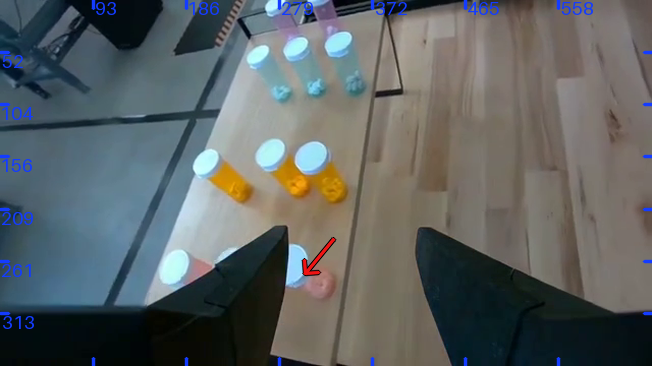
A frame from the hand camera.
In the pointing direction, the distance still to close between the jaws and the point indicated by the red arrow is 0.08 meters.
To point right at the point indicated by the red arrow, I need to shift 0.03 meters to the left and 0.07 meters down.
